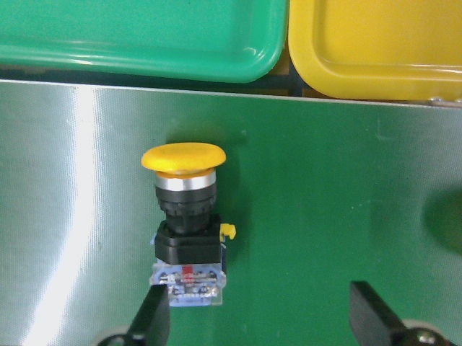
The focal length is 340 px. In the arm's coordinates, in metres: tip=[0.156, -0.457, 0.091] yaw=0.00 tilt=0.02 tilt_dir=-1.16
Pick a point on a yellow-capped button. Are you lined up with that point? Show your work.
Yellow-capped button: at (178, 158)
Where the gripper would land: (253, 268)
Gap right in the image ~ -0.035 m
Gap up in the image ~ 0.066 m
Image right, in the arm's axes = (cos(yaw), sin(yaw)) = (cos(0.00), sin(0.00)) = (1.000, 0.000)
Image up, in the arm's axes = (-sin(yaw), cos(yaw)) = (0.000, 1.000)
Move = gap right * image right + gap up * image up = -0.035 * (1.000, 0.000) + 0.066 * (0.000, 1.000) = (-0.035, 0.066) m
New position = tip + move = (0.156, -0.457) + (-0.035, 0.066) = (0.121, -0.391) m
Distance to move = sqrt((-0.035)**2 + 0.066**2) = 0.075 m
Lined up (within 0.02 m)? 0.075 >= 0.02, so no
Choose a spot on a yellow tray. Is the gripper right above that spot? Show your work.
Yellow tray: at (385, 50)
Where the gripper would land: (253, 268)
Gap right in the image ~ 0.097 m
Gap up in the image ~ 0.130 m
Image right, in the arm's axes = (cos(yaw), sin(yaw)) = (cos(0.00), sin(0.00)) = (1.000, 0.000)
Image up, in the arm's axes = (-sin(yaw), cos(yaw)) = (0.000, 1.000)
Move = gap right * image right + gap up * image up = 0.097 * (1.000, 0.000) + 0.130 * (0.000, 1.000) = (0.097, 0.130) m
New position = tip + move = (0.156, -0.457) + (0.097, 0.130) = (0.253, -0.327) m
Distance to move = sqrt(0.097**2 + 0.130**2) = 0.162 m
Lined up (within 0.02 m)? 0.162 >= 0.02, so no
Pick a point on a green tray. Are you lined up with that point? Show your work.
Green tray: at (204, 40)
Where the gripper would land: (253, 268)
Gap right in the image ~ -0.027 m
Gap up in the image ~ 0.139 m
Image right, in the arm's axes = (cos(yaw), sin(yaw)) = (cos(0.00), sin(0.00)) = (1.000, 0.000)
Image up, in the arm's axes = (-sin(yaw), cos(yaw)) = (0.000, 1.000)
Move = gap right * image right + gap up * image up = -0.027 * (1.000, 0.000) + 0.139 * (0.000, 1.000) = (-0.027, 0.139) m
New position = tip + move = (0.156, -0.457) + (-0.027, 0.139) = (0.129, -0.318) m
Distance to move = sqrt((-0.027)**2 + 0.139**2) = 0.142 m
Lined up (within 0.02 m)? 0.142 >= 0.02, so no
